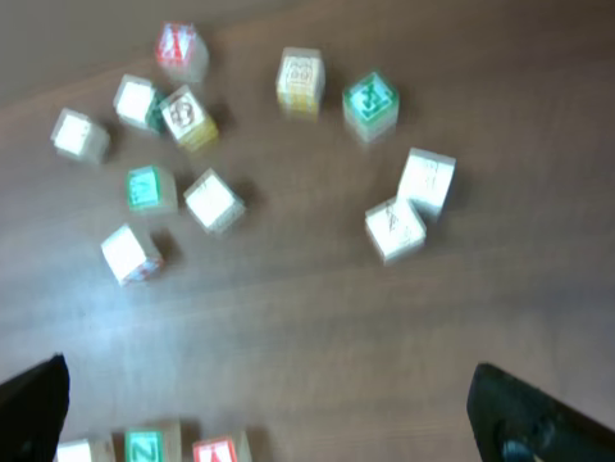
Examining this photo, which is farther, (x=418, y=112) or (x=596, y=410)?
(x=418, y=112)

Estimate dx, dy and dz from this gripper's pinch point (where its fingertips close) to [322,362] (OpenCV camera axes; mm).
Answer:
(19, 61, 212)

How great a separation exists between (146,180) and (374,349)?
0.22 meters

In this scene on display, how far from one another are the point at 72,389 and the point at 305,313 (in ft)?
0.69

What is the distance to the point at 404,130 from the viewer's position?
0.33 meters

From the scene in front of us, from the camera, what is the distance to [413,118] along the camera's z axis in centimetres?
32.7

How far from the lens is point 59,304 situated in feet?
1.14

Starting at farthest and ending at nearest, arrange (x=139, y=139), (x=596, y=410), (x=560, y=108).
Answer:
1. (x=139, y=139)
2. (x=560, y=108)
3. (x=596, y=410)

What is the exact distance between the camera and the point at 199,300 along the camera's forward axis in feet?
1.08

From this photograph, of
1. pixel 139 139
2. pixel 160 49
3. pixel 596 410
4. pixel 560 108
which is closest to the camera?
pixel 596 410

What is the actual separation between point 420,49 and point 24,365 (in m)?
0.43

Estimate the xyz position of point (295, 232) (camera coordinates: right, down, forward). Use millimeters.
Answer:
(-10, 2, 326)

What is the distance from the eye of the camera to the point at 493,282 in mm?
298

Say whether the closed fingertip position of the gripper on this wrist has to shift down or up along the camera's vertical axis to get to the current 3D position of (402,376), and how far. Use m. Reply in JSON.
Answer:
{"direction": "down", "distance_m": 0.067}

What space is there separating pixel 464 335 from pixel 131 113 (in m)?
0.31

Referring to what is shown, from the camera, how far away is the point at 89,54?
36.3cm

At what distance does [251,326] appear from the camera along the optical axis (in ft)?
1.05

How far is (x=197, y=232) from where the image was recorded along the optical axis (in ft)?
1.11

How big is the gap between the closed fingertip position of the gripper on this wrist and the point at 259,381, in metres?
0.23

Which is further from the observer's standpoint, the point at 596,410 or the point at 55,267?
the point at 55,267

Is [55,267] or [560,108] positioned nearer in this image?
[560,108]

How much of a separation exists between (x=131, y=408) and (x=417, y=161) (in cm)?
29.0

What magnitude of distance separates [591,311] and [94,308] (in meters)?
0.37

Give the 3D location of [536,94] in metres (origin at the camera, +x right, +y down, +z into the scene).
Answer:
(0.165, -0.099, 0.316)

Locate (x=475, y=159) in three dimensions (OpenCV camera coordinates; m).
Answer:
(0.122, -0.052, 0.314)

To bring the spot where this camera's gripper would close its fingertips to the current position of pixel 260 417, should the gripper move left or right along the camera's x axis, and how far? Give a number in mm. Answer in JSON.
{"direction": "left", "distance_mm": 26}

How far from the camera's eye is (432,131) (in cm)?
32.3
